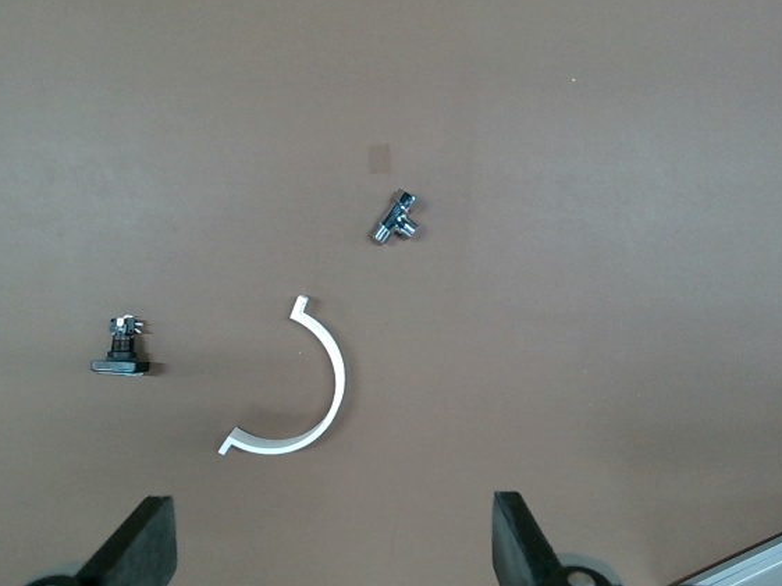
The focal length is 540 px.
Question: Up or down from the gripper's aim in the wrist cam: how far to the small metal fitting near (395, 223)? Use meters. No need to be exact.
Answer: Up 0.11 m

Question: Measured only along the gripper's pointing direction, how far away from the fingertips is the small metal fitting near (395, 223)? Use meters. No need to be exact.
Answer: 0.41 m

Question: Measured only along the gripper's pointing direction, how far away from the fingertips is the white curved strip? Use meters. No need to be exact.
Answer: 0.41 m

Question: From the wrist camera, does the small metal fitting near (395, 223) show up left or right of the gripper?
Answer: Right

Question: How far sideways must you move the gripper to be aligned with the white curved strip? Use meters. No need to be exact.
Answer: Left 0.13 m

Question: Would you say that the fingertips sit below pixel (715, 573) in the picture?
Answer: No

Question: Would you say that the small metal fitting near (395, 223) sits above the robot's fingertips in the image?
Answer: Yes

